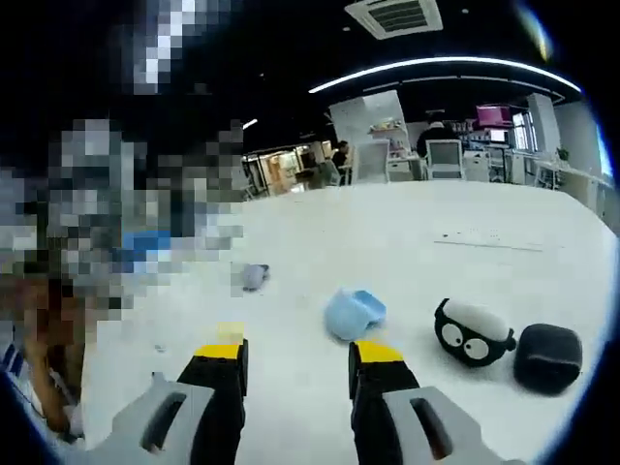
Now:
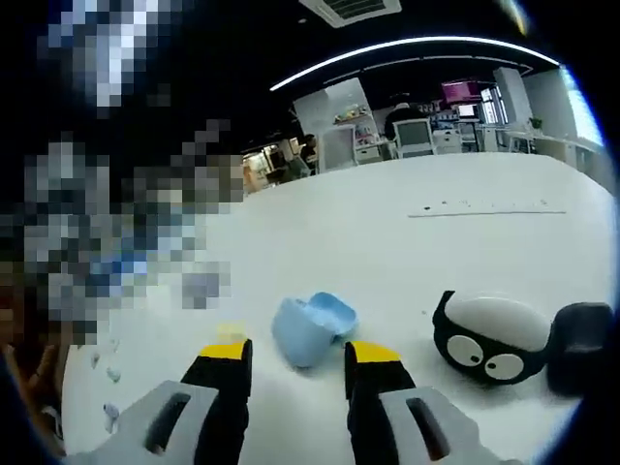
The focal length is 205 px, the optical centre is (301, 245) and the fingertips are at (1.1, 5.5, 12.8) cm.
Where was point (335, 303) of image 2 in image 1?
[371, 299]
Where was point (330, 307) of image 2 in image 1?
[368, 302]
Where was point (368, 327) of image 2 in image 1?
[392, 318]
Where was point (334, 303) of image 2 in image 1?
[371, 299]
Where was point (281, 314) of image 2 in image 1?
[332, 301]
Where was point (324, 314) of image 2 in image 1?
[363, 306]
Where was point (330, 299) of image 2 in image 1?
[368, 296]
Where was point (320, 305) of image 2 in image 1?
[360, 299]
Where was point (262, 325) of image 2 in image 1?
[304, 311]
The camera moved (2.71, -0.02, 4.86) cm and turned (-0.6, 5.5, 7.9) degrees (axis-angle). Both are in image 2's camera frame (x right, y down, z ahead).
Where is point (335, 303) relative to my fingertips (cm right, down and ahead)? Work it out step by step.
Same point in image 1: (371, 299)
Lens distortion: too large to triangulate
Depth by eye ≈ 13.5 cm
Right of the camera ≈ 2.3 cm
Down from the camera ≈ 4.0 cm
Offset = (right, down, depth) - fingertips = (2.3, 4.0, 13.5) - (1.1, 5.5, 12.8) = (1.2, -1.5, 0.7) cm
If I closed now, would that point be between the fingertips? maybe
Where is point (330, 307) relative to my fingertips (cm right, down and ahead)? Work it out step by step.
Same point in image 1: (368, 302)
Lens distortion: too large to triangulate
Depth by eye ≈ 13.6 cm
Right of the camera ≈ 2.0 cm
Down from the camera ≈ 4.3 cm
Offset = (right, down, depth) - fingertips = (2.0, 4.3, 13.6) - (1.1, 5.5, 12.8) = (0.9, -1.2, 0.8) cm
If I closed now, would that point be between the fingertips? maybe
